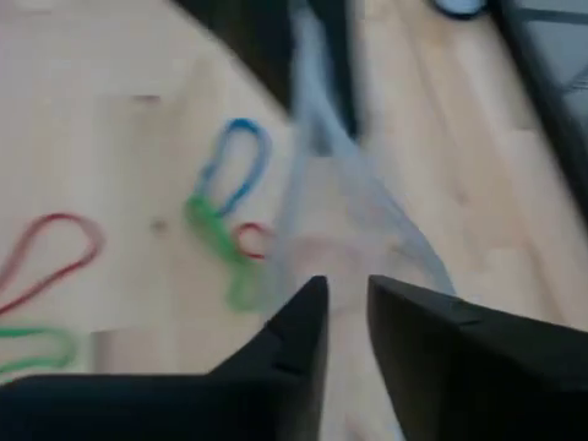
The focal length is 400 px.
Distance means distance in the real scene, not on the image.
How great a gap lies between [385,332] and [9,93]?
0.284 metres

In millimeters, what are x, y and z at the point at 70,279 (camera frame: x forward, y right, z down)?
(222, -123, 33)

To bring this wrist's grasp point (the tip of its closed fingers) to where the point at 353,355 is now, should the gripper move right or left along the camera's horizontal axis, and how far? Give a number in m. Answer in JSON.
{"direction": "right", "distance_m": 0.021}

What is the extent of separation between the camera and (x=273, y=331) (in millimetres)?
71

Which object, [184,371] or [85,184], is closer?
[184,371]

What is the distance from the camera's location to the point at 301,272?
249 mm

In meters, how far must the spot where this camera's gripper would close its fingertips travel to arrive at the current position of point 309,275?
0.142

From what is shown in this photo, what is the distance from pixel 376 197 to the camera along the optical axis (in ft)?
0.922

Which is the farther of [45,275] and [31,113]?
[31,113]

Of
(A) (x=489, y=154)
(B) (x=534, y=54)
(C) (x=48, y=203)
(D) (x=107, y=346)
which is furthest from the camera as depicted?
(B) (x=534, y=54)

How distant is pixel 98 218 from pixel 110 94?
0.091m

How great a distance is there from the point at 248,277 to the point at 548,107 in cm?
30.0

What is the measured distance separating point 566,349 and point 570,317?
283 millimetres

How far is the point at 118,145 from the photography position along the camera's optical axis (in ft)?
0.848

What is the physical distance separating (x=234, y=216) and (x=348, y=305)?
0.092 m

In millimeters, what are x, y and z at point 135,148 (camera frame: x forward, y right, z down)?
(260, -103, -46)

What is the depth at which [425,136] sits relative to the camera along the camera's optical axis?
312 millimetres

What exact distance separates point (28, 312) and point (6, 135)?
11.3cm

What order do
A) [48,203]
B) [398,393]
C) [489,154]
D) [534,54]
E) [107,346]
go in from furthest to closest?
1. [534,54]
2. [489,154]
3. [48,203]
4. [107,346]
5. [398,393]

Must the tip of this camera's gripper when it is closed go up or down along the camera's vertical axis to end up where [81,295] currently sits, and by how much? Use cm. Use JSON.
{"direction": "down", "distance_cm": 2.2}

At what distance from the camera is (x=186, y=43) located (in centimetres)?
30.1

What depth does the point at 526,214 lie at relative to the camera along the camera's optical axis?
303 mm

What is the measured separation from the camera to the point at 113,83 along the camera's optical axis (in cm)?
27.5

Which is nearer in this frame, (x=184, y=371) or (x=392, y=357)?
(x=392, y=357)

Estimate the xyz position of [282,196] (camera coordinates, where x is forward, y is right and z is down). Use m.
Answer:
(0.267, -0.008, -0.016)

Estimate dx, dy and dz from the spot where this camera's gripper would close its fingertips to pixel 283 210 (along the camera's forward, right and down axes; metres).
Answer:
(0.155, -0.021, -0.026)

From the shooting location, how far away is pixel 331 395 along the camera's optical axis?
0.225 metres
